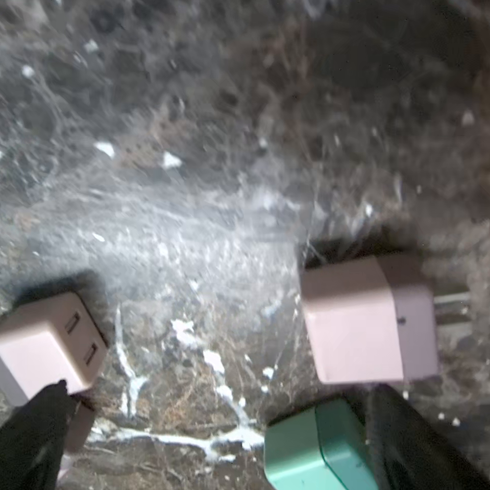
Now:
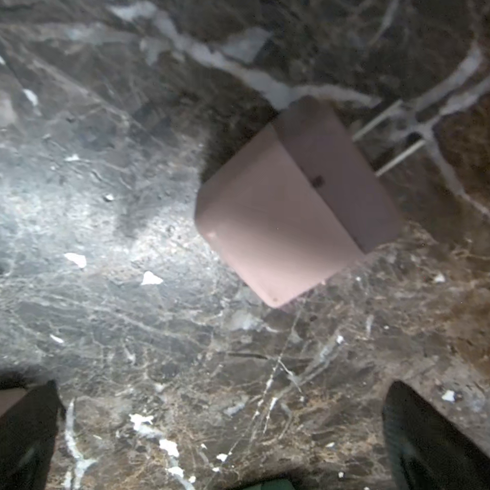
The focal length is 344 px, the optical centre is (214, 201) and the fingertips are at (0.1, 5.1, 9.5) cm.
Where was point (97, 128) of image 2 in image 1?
[107, 11]
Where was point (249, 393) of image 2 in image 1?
[283, 287]
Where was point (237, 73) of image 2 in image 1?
out of view
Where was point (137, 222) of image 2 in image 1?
[150, 100]
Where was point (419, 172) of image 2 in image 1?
out of view
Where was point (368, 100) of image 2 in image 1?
out of view
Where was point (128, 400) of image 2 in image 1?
[168, 304]
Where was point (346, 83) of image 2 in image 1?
out of view
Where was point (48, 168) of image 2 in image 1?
[73, 59]
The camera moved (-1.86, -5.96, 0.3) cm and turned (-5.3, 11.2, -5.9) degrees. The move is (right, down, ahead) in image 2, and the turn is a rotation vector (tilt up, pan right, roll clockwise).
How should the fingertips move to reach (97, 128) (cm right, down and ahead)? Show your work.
Same point in image 1: (107, 11)
Lens distortion: small
With the camera's turn undone = (107, 11) rotated by (5.3, -11.2, 5.9) degrees = (44, -67)
Shift in y = -67 − 128 = -195 px
Pixels from centre = -67 − 201 = -268 px
Depth = (focal length × move down − pixels from centre × move ahead) ÷ shift = (344 × (-5.96) − (-268) × 0.3) ÷ (-195) = (-2050.24 − (-80.4)) ÷ (-195) = -1969.84 ÷ (-195) = 10.1 cm
Right of the camera = (x − centre x) × depth ÷ focal length = (97 − 214) × 10.1 ÷ 344 = -3.4 cm
Down from the camera = (y − centre y) × depth ÷ focal length = (128 − 201) × 10.1 ÷ 344 = -2.1 cm
From the fingertips = (right, down, depth) − fingertips = (-3.4, -2.1, 10.1) − (0.1, 5.1, 9.5) = (-3.5, -7.2, 0.6) cm
Between the fingers? no
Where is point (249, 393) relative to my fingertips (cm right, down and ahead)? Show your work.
Same point in image 1: (283, 287)
Lens distortion: small
With the camera's turn undone = (283, 287) rotated by (5.3, -11.2, 5.9) degrees = (207, 256)
Shift in y = 256 − 393 = -137 px
Pixels from centre = 256 − 201 = 55 px
Depth = (focal length × move down − pixels from centre × move ahead) ÷ shift = (344 × (-5.96) − 55 × 0.3) ÷ (-137) = (-2050.24 − 16.5) ÷ (-137) = -2066.74 ÷ (-137) = 15.1 cm
Right of the camera ≈ 1.5 cm
Down from the camera ≈ 7.8 cm
From the fingertips = (right, down, depth) − fingertips = (1.5, 7.8, 15.1) − (0.1, 5.1, 9.5) = (1.4, 2.7, 5.6) cm
Between the fingers? no
